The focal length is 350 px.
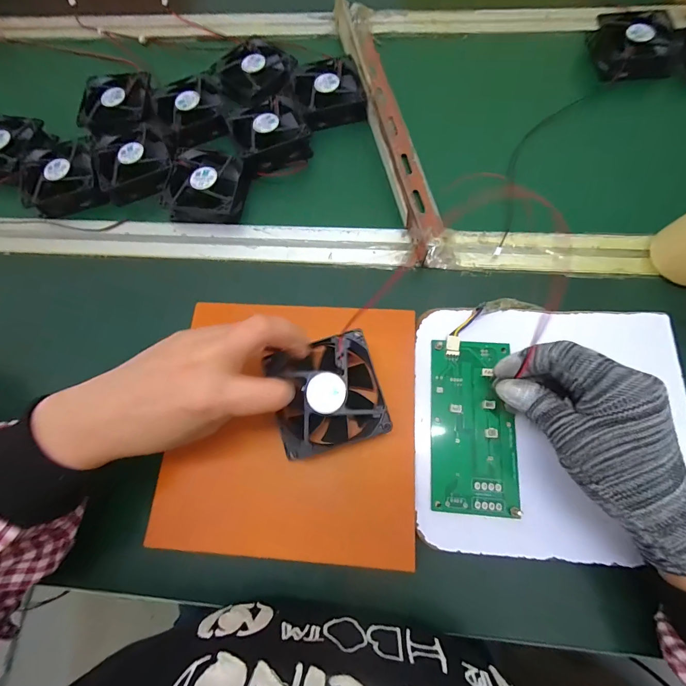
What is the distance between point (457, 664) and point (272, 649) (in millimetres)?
108

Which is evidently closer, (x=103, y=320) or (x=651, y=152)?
(x=651, y=152)

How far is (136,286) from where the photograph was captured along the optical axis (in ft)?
1.93

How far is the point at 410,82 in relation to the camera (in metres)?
0.48

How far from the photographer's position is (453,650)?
0.701 ft

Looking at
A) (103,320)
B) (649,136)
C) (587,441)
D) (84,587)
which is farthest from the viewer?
(103,320)

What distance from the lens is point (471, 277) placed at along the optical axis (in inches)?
13.36

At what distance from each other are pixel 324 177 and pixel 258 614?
443 mm

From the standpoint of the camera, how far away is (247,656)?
7.54 inches

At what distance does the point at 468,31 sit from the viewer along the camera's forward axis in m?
0.45

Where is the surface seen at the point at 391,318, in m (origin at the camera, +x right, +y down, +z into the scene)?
(0.043, -0.022, 0.307)

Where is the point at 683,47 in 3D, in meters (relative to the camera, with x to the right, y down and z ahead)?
(0.400, -0.348, 0.407)

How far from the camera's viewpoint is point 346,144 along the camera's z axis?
0.42m

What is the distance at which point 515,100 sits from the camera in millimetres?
488

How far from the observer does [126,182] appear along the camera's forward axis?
37.8cm

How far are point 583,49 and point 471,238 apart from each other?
1.072 feet

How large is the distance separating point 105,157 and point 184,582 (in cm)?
44.1

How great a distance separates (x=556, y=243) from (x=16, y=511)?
1.547 ft

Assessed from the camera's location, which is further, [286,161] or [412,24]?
[412,24]

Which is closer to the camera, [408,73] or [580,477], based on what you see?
[580,477]

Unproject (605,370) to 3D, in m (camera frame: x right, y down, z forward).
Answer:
(0.154, 0.016, 0.203)

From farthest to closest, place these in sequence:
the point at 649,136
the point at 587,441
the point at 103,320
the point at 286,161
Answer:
1. the point at 103,320
2. the point at 649,136
3. the point at 286,161
4. the point at 587,441

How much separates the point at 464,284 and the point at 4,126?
1.886 ft
